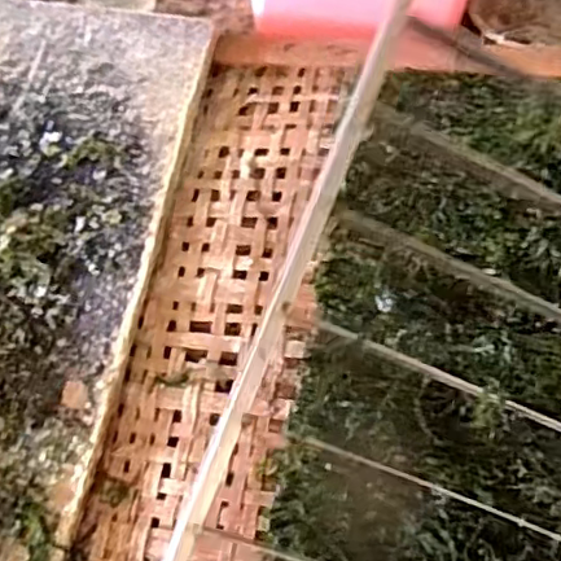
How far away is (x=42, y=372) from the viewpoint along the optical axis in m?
0.645

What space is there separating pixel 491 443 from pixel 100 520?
328 millimetres

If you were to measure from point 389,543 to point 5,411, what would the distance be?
34.4cm

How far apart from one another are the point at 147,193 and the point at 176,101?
0.106 meters

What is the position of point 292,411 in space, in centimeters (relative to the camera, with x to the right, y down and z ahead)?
(0.9, 10.9, 59.4)

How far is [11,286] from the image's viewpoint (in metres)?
0.681

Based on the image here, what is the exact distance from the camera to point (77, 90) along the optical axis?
2.517 feet

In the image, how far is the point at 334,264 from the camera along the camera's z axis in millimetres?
653

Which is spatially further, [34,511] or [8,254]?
[8,254]

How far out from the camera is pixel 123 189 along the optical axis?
28.01 inches

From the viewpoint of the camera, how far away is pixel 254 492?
59.2cm

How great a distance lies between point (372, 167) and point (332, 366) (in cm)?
19.0

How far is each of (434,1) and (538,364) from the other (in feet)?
1.356

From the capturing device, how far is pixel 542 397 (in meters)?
0.577

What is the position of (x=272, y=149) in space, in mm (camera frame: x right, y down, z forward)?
(-8, -125, 722)

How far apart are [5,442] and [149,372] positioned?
0.135m

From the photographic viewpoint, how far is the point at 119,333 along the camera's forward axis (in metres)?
0.654

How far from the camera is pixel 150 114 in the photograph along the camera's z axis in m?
0.746

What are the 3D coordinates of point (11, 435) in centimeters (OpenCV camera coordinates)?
(-23.3, 13.6, 62.6)
